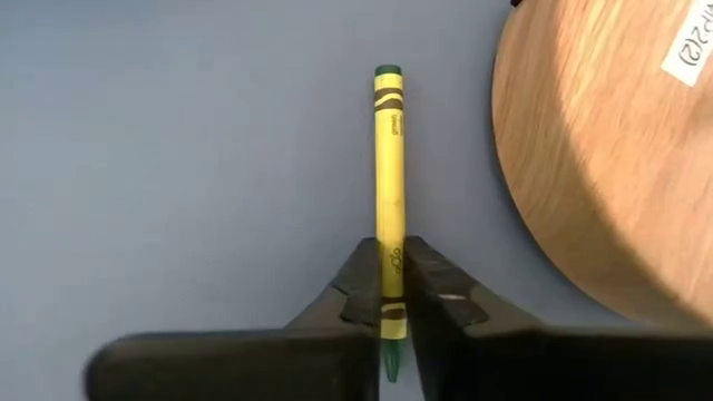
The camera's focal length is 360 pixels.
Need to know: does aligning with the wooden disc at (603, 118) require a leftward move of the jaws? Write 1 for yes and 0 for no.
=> 0
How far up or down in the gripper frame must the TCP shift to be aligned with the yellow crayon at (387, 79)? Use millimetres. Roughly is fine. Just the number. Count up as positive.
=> +52
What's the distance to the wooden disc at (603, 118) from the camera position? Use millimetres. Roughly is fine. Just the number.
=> 73
